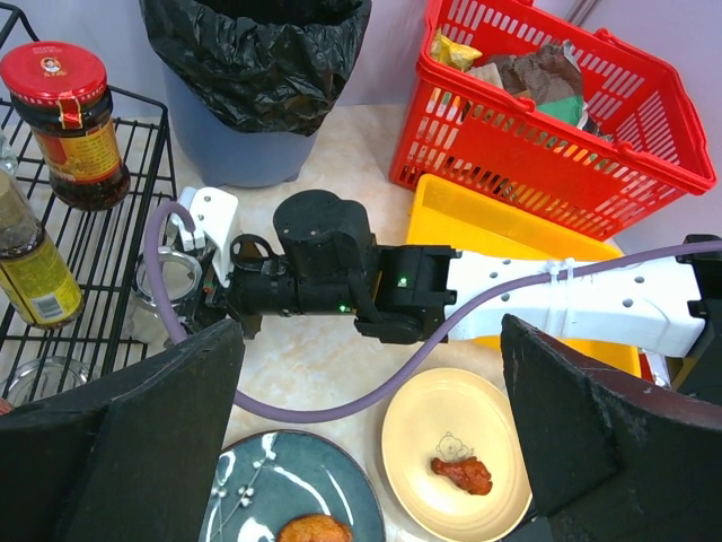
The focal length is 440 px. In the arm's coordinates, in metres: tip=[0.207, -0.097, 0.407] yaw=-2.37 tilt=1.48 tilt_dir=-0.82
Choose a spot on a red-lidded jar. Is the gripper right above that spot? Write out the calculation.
Red-lidded jar: at (56, 81)
Where the gripper would land: (268, 491)
Gap right in the picture ≈ -0.205 m
Gap up in the picture ≈ 0.218 m
Picture right, in the arm's axes = (cos(yaw), sin(yaw)) = (cos(-2.37), sin(-2.37)) = (-0.717, -0.697)
Picture up, in the arm's axes = (-sin(yaw), cos(yaw)) = (0.697, -0.717)
Move = gap right × picture right + gap up × picture up = -0.205 × (-0.717, -0.697) + 0.218 × (0.697, -0.717) = (0.299, -0.013) m
Target = tip + move = (0.207, -0.097) + (0.299, -0.013) = (0.506, -0.110) m
Distance to move = √(0.299² + (-0.013)²) = 0.299 m
Lined up (within 0.02 m)? 0.299 ≥ 0.02, so no
